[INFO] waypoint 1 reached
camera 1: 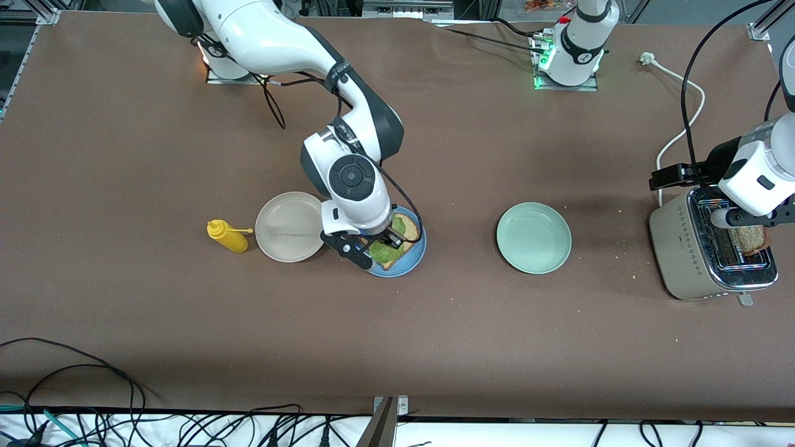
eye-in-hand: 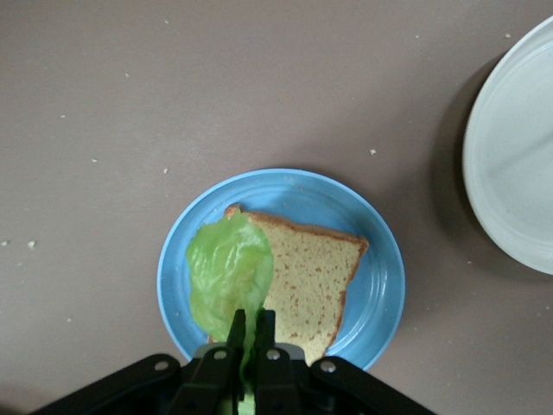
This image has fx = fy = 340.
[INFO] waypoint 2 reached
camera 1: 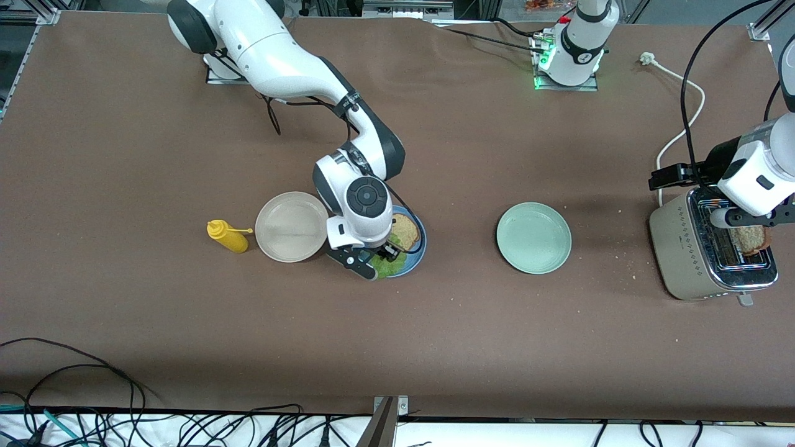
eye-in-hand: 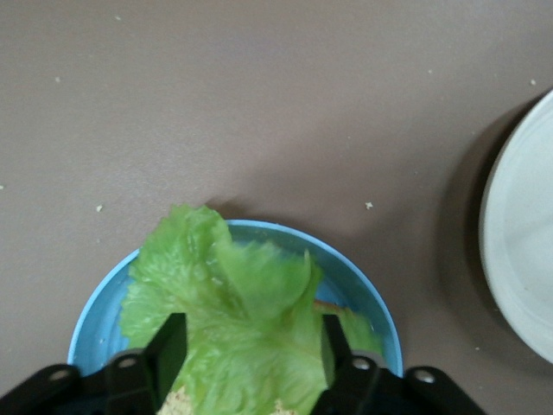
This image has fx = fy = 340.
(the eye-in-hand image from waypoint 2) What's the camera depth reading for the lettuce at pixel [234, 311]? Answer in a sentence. The photo places the lettuce at pixel [234, 311] at a depth of 17.3 centimeters.
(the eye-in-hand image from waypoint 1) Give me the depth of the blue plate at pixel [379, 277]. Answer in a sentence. The distance between the camera and the blue plate at pixel [379, 277] comes out to 27.1 centimeters.
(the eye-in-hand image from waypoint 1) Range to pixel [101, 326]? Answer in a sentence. The scene depth at pixel [101, 326] is 31.2 centimeters.
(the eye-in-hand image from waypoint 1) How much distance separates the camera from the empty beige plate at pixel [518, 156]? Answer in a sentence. The camera sees the empty beige plate at pixel [518, 156] at a depth of 25.8 centimeters.
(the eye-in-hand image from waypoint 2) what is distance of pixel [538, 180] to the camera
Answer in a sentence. Looking through the camera, pixel [538, 180] is about 20.5 centimeters away.
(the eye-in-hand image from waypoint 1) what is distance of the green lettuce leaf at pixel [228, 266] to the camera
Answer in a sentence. The green lettuce leaf at pixel [228, 266] is at a depth of 17.0 centimeters.
